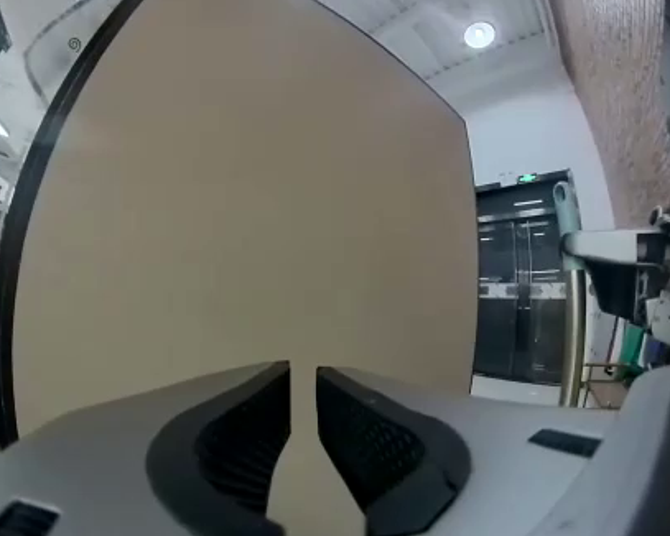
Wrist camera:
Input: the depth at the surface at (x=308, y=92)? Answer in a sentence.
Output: The camera depth at the surface at (x=308, y=92) is 334 mm.
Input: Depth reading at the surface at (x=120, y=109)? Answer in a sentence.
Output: Judging by eye, the surface at (x=120, y=109) is 179 mm from the camera.
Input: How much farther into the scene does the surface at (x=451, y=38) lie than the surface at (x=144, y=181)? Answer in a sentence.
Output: The surface at (x=451, y=38) is farther from the camera than the surface at (x=144, y=181) by 3057 mm.
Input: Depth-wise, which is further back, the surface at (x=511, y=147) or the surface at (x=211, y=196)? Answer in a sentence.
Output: Checking the surface at (x=511, y=147) against the surface at (x=211, y=196), the farther from the camera turns out to be the surface at (x=511, y=147).
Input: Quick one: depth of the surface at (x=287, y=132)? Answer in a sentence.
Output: Measured from the camera, the surface at (x=287, y=132) is 310 mm away.
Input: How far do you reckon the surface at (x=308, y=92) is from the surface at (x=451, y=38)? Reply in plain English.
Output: Straight-line distance, the surface at (x=308, y=92) to the surface at (x=451, y=38): 5339 mm.
